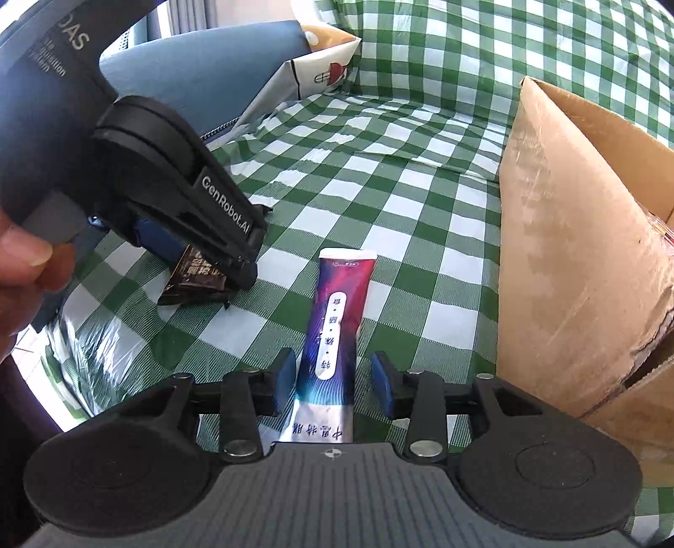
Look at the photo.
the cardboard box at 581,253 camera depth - 0.09 metres
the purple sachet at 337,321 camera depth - 0.17 metres
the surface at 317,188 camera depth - 0.30 metres
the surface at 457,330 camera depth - 0.19 metres
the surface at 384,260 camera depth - 0.23 metres
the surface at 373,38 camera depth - 0.43 metres
